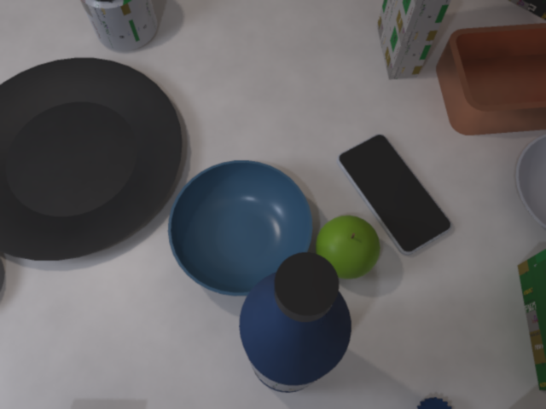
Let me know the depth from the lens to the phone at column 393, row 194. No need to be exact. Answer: 567 millimetres.
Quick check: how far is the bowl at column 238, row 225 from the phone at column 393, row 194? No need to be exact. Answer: 180 millimetres.
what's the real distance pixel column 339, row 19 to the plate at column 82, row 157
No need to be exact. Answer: 383 millimetres.
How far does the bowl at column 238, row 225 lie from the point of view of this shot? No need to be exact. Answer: 556 millimetres.
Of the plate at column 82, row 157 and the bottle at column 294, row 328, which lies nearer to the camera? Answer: The bottle.
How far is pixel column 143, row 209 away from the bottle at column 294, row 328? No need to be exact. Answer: 333 millimetres.
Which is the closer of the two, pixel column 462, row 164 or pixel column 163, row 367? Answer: Pixel column 163, row 367.
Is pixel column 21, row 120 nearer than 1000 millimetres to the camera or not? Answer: Yes.
